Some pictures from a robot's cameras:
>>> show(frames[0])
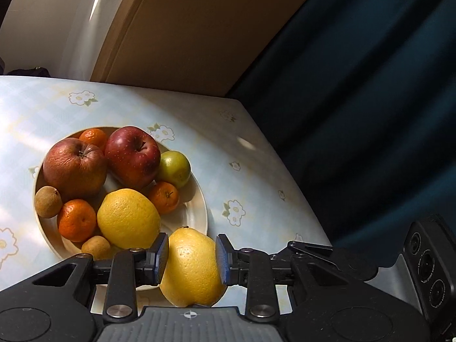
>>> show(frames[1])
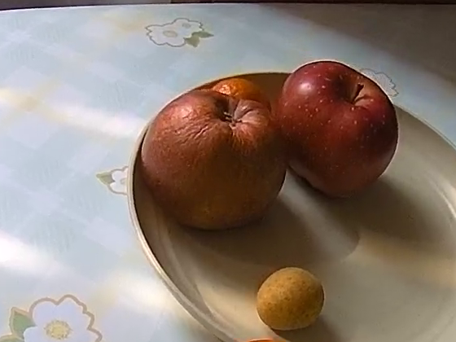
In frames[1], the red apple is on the right.
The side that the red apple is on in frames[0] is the left.
